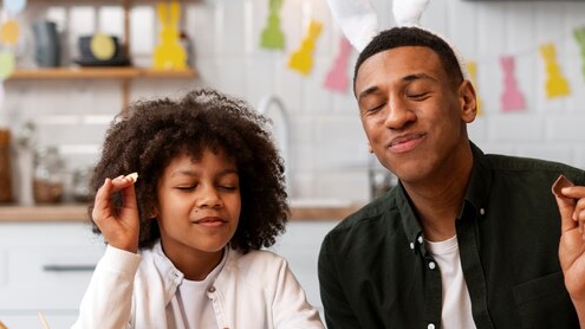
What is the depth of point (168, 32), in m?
4.090
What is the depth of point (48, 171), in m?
3.963
